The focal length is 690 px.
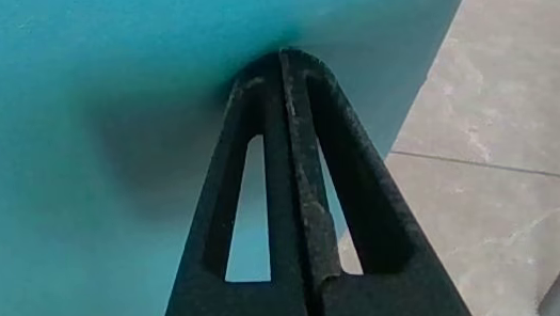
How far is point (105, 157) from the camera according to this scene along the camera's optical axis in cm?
12.9

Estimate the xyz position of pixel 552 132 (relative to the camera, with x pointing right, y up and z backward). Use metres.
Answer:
(0.454, 0.045, -1.177)

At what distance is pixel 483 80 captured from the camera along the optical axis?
1251mm

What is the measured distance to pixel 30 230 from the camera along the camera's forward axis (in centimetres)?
14.0

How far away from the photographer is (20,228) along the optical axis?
0.139m

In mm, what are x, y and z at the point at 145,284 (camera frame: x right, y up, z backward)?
(-34, -31, -172)

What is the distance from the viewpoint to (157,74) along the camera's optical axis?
0.379 feet

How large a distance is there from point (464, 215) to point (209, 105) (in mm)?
956

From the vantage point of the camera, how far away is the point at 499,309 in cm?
93.4

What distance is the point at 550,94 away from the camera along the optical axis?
124.2cm

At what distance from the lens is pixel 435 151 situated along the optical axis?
43.97 inches

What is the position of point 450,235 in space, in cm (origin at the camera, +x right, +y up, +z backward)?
(24.2, -10.7, -100.5)

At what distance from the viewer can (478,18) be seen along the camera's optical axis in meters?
1.378
